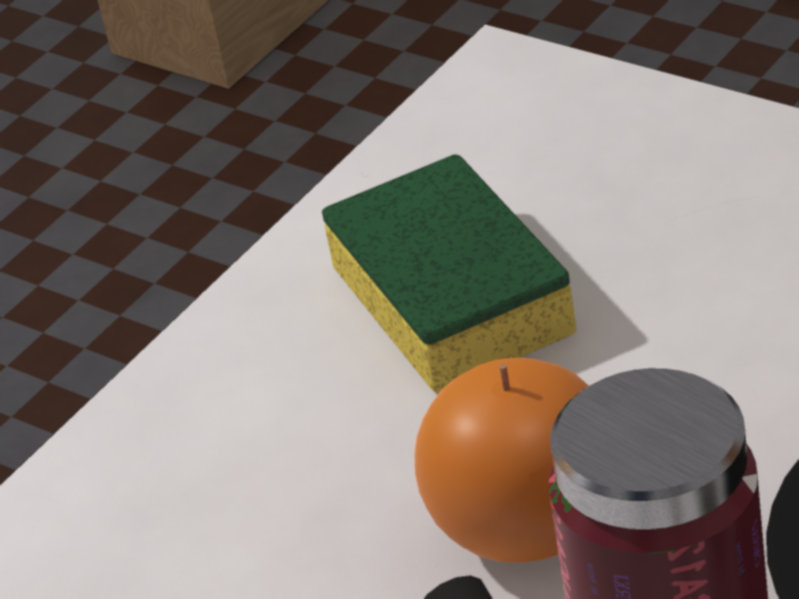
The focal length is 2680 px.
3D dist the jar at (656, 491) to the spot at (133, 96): 210cm
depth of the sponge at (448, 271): 101cm
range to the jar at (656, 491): 75cm
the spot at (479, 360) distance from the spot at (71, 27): 198cm
